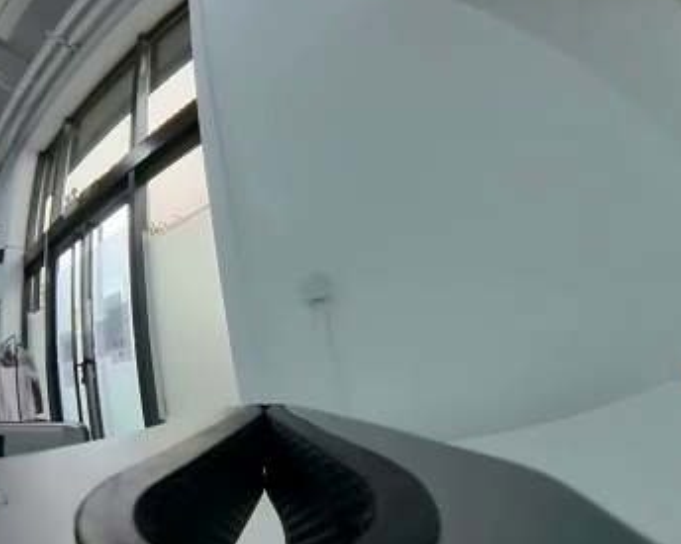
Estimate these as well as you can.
How far is pixel <147, 109> from pixel <115, 117>?
a) 0.31 metres
b) 0.64 metres
b
Identify the one closer to the camera: pixel <272, 157> or pixel <50, 357>.
a) pixel <272, 157>
b) pixel <50, 357>
a
I want to know how far pixel <115, 117> is from the camera.
a) 4.92 metres
b) 1.03 metres
c) 0.47 metres
d) 2.26 metres
d
Which one is farther, camera-wise: pixel <92, 250> or pixel <200, 44>?
a) pixel <200, 44>
b) pixel <92, 250>
b
Is pixel <351, 378> in excess of 0.5 metres from the lens?
a) No
b) Yes
b
Estimate the camera's range to pixel <147, 109>.
a) 1.35 metres
b) 2.05 metres
c) 3.10 metres
b
Could you tell me how far apart pixel <50, 357> and pixel <351, 378> really are?
a) 2.95 metres
b) 6.23 metres
c) 13.12 metres
a
Kindly provide the distance between pixel <200, 44> and pixel <92, 250>.
a) 5.55 metres
b) 9.53 metres
c) 3.24 metres
d) 1.89 metres
d
